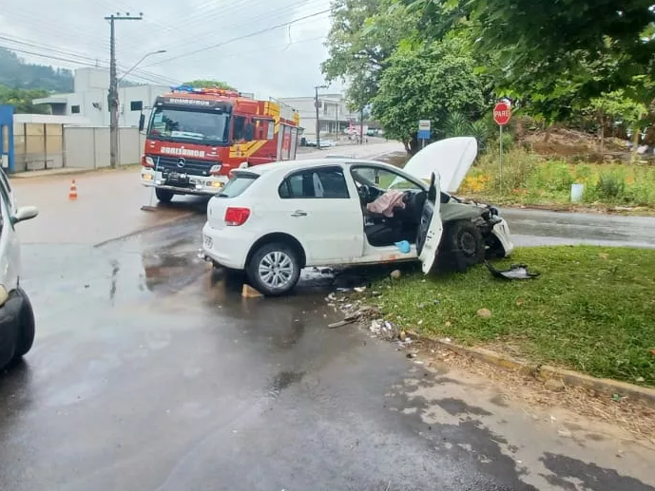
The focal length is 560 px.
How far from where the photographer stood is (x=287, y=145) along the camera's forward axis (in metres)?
18.9

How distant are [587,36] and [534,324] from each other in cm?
260

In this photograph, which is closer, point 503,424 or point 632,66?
point 503,424

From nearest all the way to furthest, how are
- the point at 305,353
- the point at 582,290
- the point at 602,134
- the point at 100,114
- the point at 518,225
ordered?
the point at 305,353, the point at 582,290, the point at 518,225, the point at 602,134, the point at 100,114

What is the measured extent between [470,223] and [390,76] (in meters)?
18.0

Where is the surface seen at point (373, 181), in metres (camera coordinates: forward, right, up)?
(7.48, 0.56, 0.87)

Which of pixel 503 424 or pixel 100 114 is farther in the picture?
pixel 100 114

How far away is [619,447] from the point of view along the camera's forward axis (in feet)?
12.9

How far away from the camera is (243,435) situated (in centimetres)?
371

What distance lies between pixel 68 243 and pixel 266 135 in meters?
7.01

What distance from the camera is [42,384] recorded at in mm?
4168

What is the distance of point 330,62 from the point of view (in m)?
35.2

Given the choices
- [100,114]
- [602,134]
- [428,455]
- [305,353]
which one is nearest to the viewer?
[428,455]

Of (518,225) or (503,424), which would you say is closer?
(503,424)

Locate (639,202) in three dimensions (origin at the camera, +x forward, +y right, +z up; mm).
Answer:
(15569, 7698, 1228)

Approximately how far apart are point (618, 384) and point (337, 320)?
2484mm

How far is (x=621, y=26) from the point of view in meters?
4.91

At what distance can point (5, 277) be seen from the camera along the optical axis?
13.4 feet

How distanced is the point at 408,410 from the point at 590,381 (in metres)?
1.43

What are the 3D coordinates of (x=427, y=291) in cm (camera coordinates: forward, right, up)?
(659, 105, -46)

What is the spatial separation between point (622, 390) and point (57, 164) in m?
26.7

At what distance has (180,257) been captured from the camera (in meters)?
8.64

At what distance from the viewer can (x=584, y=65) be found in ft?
20.6
